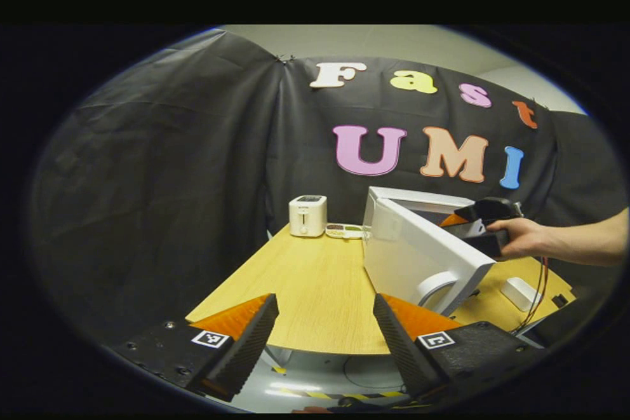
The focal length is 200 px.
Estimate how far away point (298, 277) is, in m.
0.481
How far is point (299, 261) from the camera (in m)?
0.569
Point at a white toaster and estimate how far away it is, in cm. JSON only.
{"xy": [308, 215], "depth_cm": 69.7}
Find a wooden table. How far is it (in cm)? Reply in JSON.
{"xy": [314, 290], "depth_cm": 43.3}
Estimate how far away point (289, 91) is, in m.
0.720
